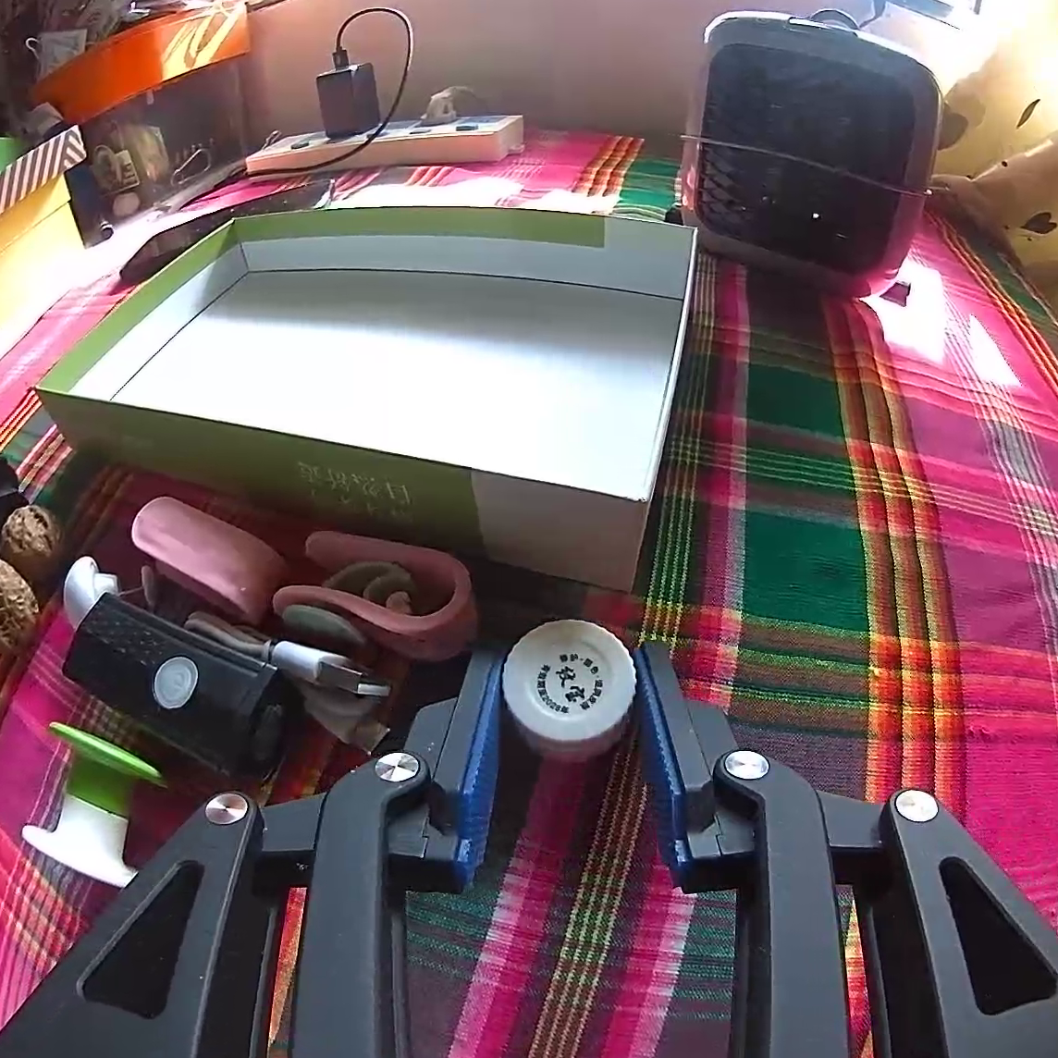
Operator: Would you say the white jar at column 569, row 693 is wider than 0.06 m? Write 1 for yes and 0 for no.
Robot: 0
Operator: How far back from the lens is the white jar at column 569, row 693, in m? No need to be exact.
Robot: 0.11 m.
